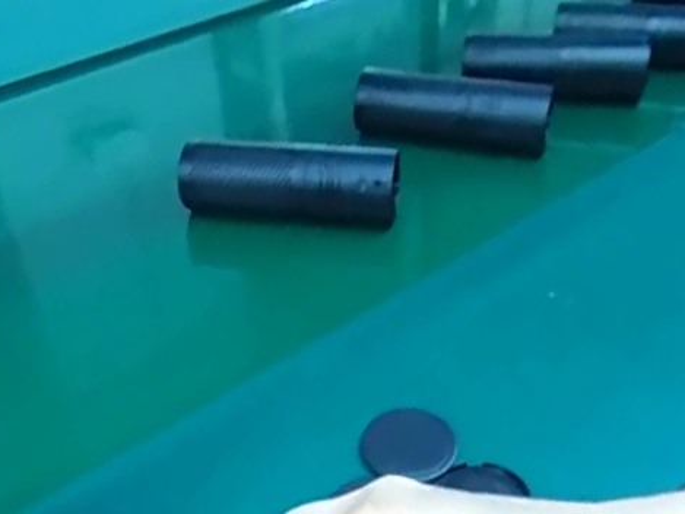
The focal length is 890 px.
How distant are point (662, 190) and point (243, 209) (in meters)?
0.44

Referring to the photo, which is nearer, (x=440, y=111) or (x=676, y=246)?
(x=440, y=111)

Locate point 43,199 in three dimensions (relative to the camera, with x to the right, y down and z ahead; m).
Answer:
(-0.757, -0.146, 2.242)

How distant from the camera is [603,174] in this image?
870 millimetres

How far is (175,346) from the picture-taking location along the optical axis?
2424 millimetres

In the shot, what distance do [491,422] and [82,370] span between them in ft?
5.08

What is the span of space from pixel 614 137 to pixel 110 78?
1.67 meters

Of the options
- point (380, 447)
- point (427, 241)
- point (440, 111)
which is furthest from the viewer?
point (427, 241)

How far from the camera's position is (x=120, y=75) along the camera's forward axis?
2.25 metres

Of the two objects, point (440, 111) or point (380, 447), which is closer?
point (380, 447)

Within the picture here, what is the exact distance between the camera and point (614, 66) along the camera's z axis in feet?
2.67

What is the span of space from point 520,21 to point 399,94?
6.063ft

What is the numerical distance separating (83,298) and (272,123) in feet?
2.22

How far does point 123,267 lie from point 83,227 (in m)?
0.15

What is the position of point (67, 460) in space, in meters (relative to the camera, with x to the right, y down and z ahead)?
(-0.739, 0.548, 2.388)

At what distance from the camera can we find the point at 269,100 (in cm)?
231.1

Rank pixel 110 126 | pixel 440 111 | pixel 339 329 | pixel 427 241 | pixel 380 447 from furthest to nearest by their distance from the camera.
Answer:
pixel 110 126
pixel 339 329
pixel 427 241
pixel 440 111
pixel 380 447

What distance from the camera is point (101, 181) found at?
2.30 m

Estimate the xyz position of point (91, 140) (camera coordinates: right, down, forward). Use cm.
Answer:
(-64.3, -29.7, 227.4)

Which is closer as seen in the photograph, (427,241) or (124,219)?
(427,241)

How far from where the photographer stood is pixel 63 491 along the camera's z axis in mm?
2350

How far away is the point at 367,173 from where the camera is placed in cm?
65.3

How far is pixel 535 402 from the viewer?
1.04 metres
